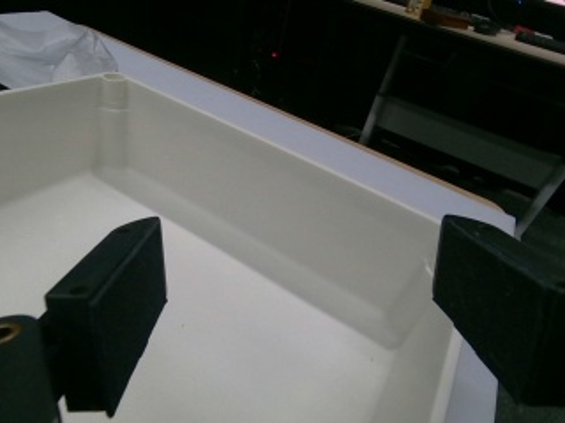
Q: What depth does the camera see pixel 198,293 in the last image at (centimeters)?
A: About 24.5cm from the camera.
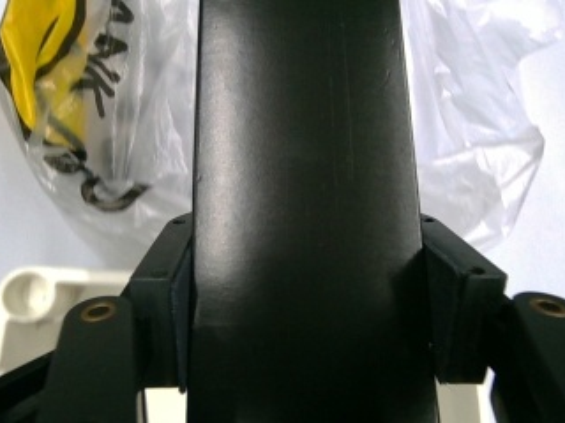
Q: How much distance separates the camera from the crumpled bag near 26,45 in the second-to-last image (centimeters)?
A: 42.2cm.
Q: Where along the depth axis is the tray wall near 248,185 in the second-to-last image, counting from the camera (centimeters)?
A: 28.0cm or so.
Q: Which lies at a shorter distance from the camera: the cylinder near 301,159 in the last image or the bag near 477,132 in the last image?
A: The cylinder.
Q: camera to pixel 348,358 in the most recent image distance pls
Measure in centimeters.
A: Approximately 7.5cm.
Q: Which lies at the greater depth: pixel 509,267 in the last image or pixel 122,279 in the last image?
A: The more distant is pixel 509,267 in the last image.
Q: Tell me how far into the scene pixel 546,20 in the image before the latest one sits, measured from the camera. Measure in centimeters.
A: 142.7cm.
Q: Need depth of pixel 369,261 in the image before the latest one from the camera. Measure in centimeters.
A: 25.5cm or so.
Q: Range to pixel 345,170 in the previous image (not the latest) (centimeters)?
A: 44.1cm, roughly.
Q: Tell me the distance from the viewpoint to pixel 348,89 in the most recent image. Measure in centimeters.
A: Maybe 8.9cm.
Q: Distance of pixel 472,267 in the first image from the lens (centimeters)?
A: Its depth is about 8.5cm.
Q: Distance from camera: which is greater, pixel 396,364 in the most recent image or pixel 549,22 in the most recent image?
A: Pixel 549,22 in the most recent image is further away.
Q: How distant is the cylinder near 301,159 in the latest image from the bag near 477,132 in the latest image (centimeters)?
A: Roughly 18.4cm.
